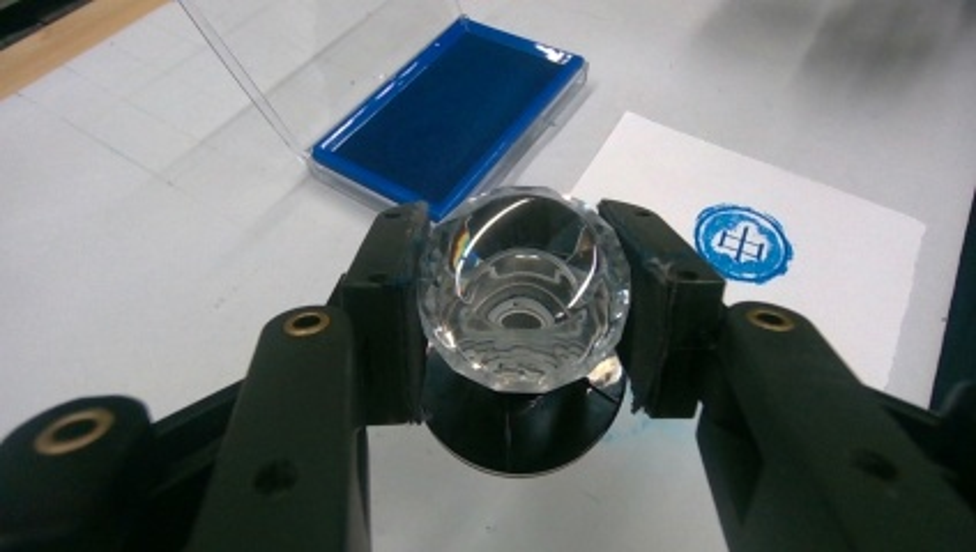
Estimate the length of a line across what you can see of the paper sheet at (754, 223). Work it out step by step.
Actual span ~ 15.0 cm
Endpoints: (607, 138), (905, 310)
Apparent span = sqrt((905 - 607)**2 + (310 - 138)**2) = 344 px
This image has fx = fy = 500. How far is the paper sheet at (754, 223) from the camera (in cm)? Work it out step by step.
Depth = focal length * actual span / apparent span = 500 * 15.0 / 344 = 21.8 cm
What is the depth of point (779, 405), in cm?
6.1
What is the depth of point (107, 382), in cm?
20.4
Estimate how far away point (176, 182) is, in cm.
26.4
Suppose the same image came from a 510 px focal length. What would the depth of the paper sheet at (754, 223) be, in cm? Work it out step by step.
Depth = focal length * actual span / apparent span = 510 * 15.0 / 344 = 22.2 cm
